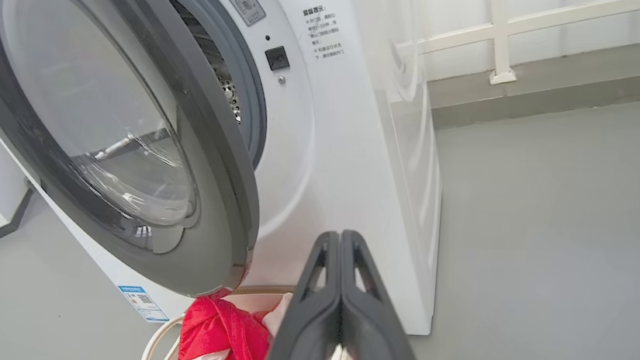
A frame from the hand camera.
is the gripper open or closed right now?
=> the gripper looks closed, with its fingertips together.
Of the spot at pixel 628,22 and the spot at pixel 205,5, which one is farther from the camera?
=> The spot at pixel 628,22.
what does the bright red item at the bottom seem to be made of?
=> it looks like it's made of fabric.
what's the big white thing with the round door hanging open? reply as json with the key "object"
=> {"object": "washing machine"}
Guess how far the white railing near 569,15 is from the lens. Use inches.
=> 41.5 inches.
Of the spot at pixel 571,270 and the spot at pixel 215,13, is the latter farther from the camera? Return a boolean.
=> False
